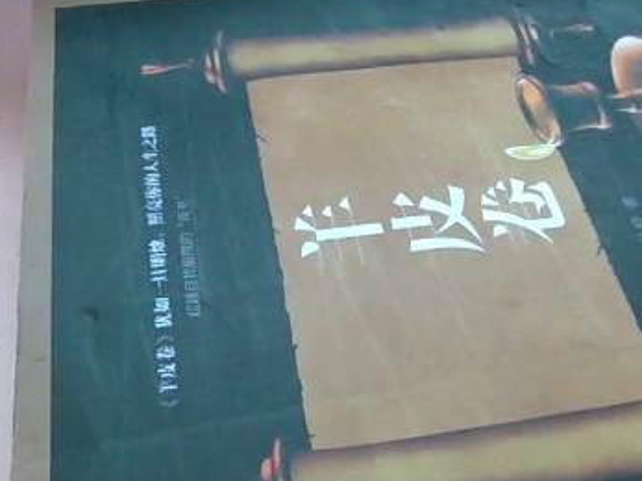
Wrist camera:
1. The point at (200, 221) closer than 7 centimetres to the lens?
nope
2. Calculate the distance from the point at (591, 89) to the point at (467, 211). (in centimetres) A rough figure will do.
4
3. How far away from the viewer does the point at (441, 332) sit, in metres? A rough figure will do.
0.12
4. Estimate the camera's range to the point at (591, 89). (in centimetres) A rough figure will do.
15
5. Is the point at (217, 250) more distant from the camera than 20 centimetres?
nope
